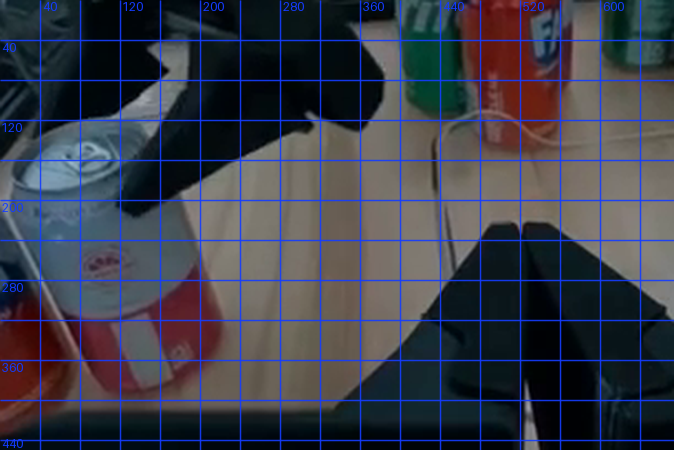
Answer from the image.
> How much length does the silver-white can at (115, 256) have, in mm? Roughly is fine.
129
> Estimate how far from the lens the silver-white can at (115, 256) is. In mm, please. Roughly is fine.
292
